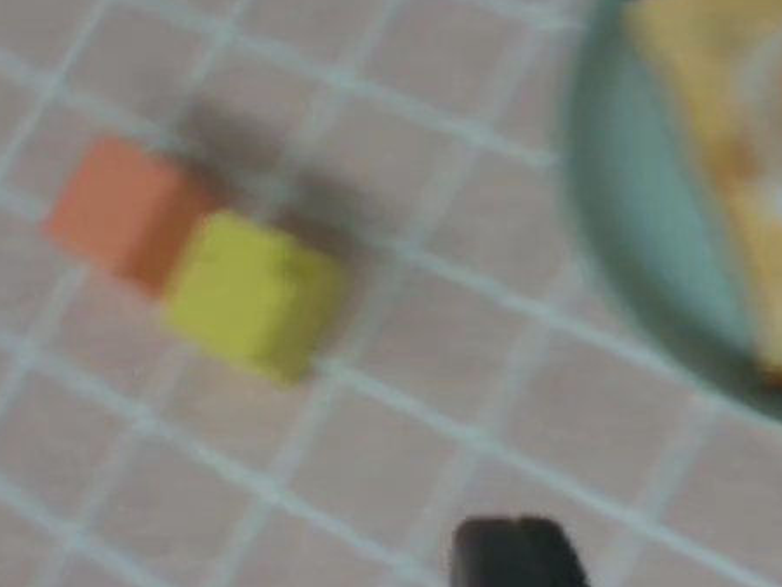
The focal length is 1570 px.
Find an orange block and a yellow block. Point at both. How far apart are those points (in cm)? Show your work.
Orange block: pixel (132, 204), depth ≈ 46.2 cm
Yellow block: pixel (256, 290), depth ≈ 43.8 cm
Offset in the image plane ≈ 4.3 cm
Depth offset = 46.2 - 43.8 = 2.4 cm
Straight-line distance = sqrt(offset in the image plane^2 + depth offset^2) = sqrt(4.3^2 + 2.4^2) = 4.9 cm
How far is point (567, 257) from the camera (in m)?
0.441
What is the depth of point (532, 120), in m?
0.458
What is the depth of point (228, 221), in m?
0.448
